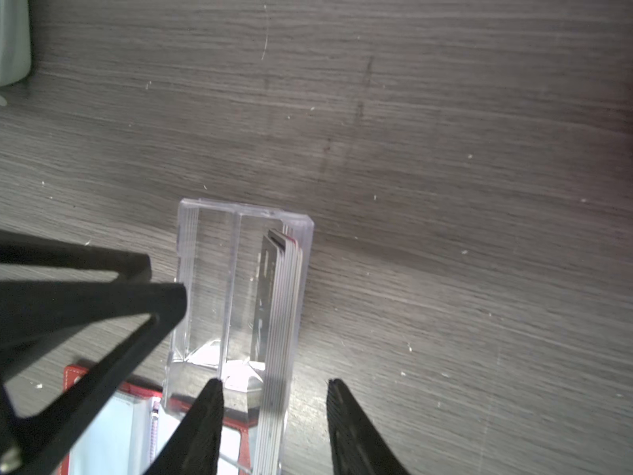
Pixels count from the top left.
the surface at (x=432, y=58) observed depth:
15.1cm
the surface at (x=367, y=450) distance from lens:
6.4cm
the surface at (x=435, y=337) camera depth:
15.8cm
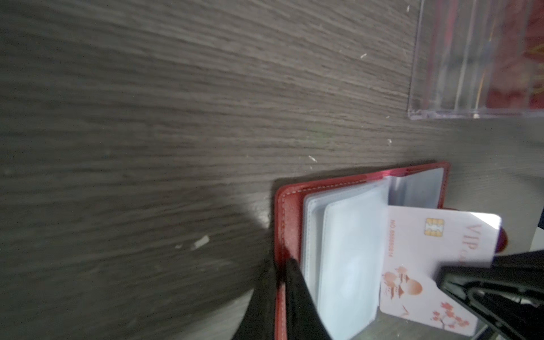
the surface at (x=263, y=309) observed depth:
6.4cm
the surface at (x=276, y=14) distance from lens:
7.5cm
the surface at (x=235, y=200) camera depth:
8.2cm
